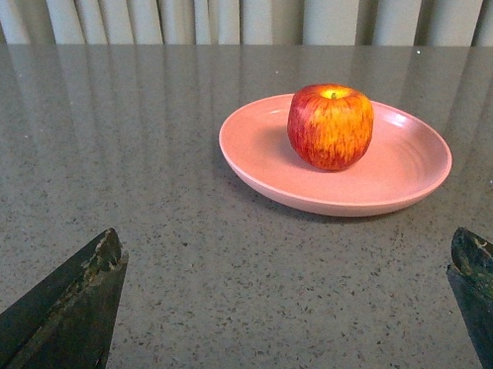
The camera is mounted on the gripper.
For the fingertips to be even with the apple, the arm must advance 198 millimeters.
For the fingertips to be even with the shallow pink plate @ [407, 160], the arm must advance 216 millimeters.
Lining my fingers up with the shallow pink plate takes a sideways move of 135 millimeters right.
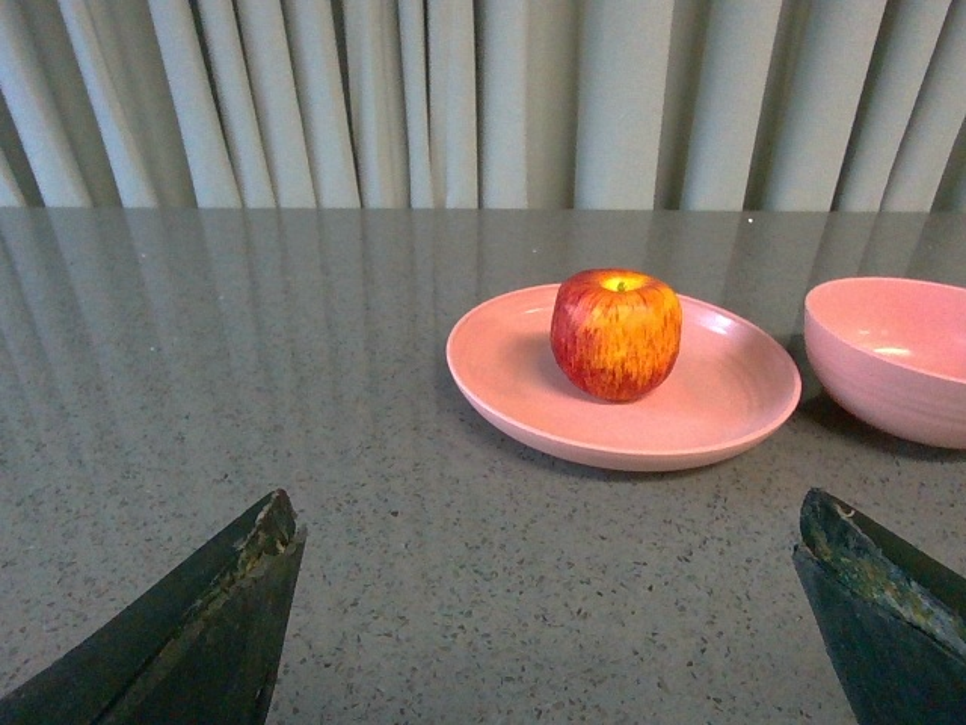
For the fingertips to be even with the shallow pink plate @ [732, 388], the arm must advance 214 millimeters.
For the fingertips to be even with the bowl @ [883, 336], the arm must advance 253 millimeters.
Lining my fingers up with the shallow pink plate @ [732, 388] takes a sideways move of 134 millimeters right.
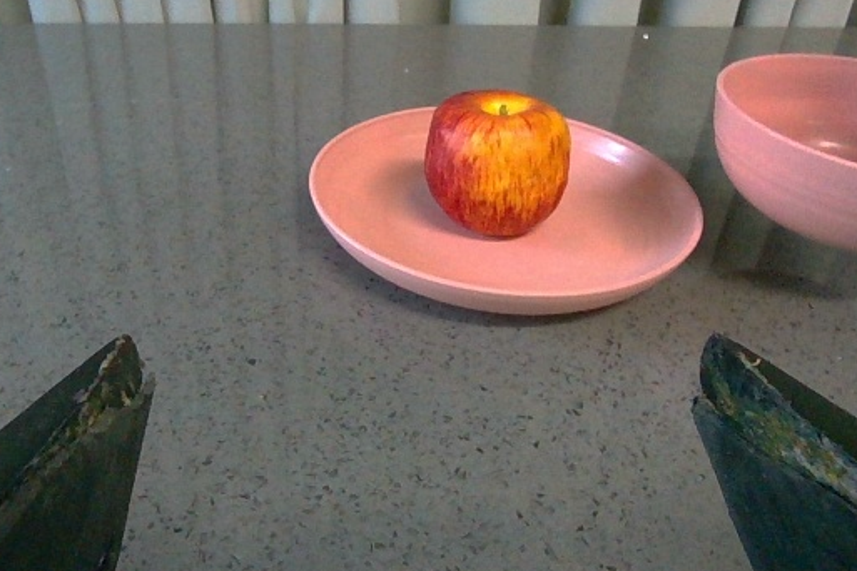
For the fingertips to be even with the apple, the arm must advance 197 millimeters.
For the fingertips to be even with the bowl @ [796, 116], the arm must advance 268 millimeters.
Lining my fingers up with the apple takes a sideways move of 60 millimeters right.
